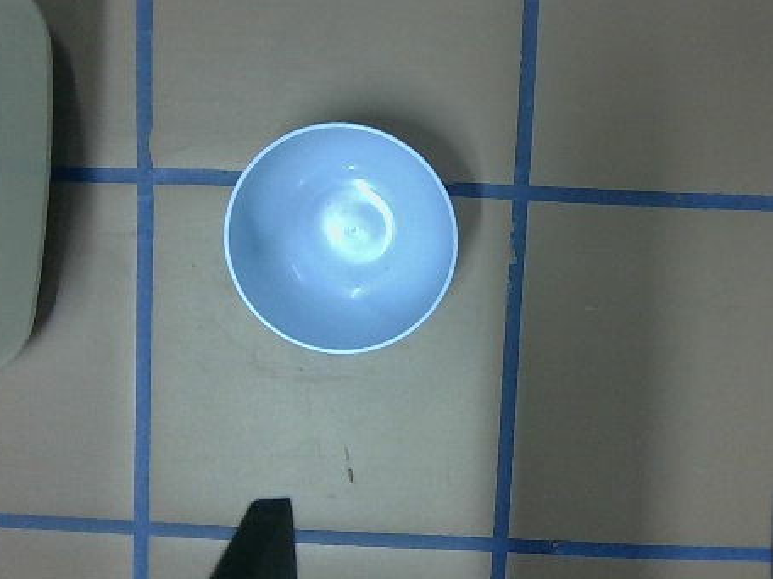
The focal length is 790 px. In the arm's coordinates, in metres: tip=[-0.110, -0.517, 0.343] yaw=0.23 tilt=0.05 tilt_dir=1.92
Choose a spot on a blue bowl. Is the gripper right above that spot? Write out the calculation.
Blue bowl: pixel (339, 217)
Going straight down, the gripper lands at: (494, 284)
Offset right in the picture ≈ -0.098 m
Offset up in the picture ≈ 0.047 m
Picture right, in the arm's axes = (cos(yaw), sin(yaw)) = (cos(0.23), sin(0.23)) = (0.974, 0.228)
Picture up, in the arm's axes = (-sin(yaw), cos(yaw)) = (-0.228, 0.974)
Move = offset right × picture right + offset up × picture up = -0.098 × (0.974, 0.228) + 0.047 × (-0.228, 0.974) = (-0.106, 0.023) m
Goal = tip + move = (-0.110, -0.517) + (-0.106, 0.023) = (-0.216, -0.494) m
Length of the move = √((-0.106)² + 0.023²) = 0.108 m
Lined up (within 0.02 m)? 0.108 ≥ 0.02, so no
